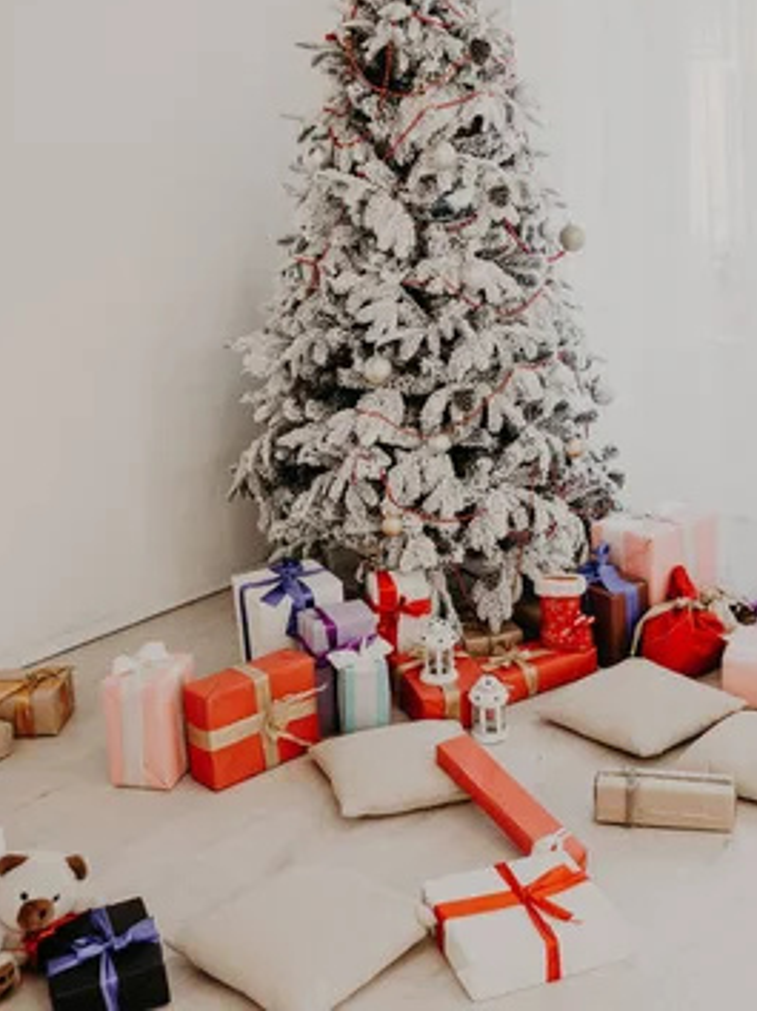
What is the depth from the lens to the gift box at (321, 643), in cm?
281.2
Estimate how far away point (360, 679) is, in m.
2.764
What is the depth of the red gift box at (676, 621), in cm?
303.5
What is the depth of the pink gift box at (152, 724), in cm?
262.1
